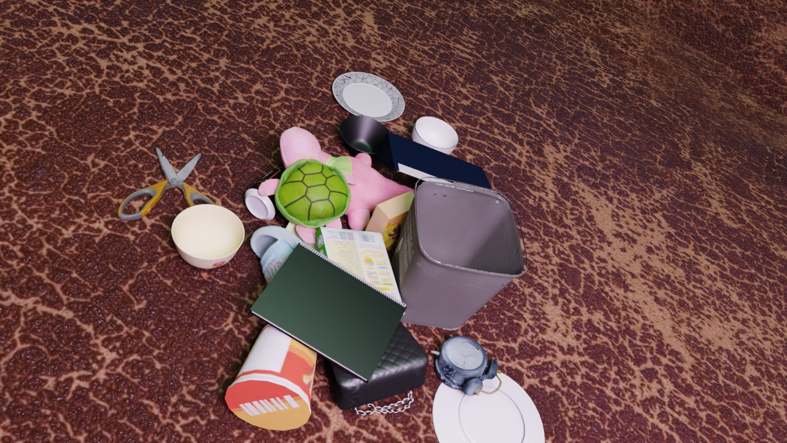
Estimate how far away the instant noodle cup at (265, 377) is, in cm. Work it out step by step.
Edge pixels: (300, 342), (252, 425)
Actual span ≈ 14.5 cm
Span in the image = sqrt((300 - 252)^2 + (425 - 342)^2) = 96 px
Focal length ≈ 560 px
Depth = focal length * actual span / span in the image = 560 * 14.5 / 96 = 84.6 cm
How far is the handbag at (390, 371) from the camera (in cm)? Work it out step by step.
Edge pixels: (332, 393), (423, 349)
Actual span ≈ 16.8 cm
Span in the image = sqrt((423 - 332)^2 + (393 - 349)^2) = 101 px
Depth = focal length * actual span / span in the image = 560 * 16.8 / 101 = 93.1 cm
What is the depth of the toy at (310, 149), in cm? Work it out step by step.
Edge pixels: (293, 127), (312, 243)
Actual span ≈ 22.0 cm
Span in the image = sqrt((312 - 293)^2 + (243 - 127)^2) = 118 px
Depth = focal length * actual span / span in the image = 560 * 22.0 / 118 = 104.4 cm
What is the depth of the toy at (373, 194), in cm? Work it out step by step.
Edge pixels: (361, 152), (361, 230)
Actual span ≈ 16.0 cm
Span in the image = 230 - 152 = 78 px
Depth = focal length * actual span / span in the image = 560 * 16.0 / 78 = 114.9 cm
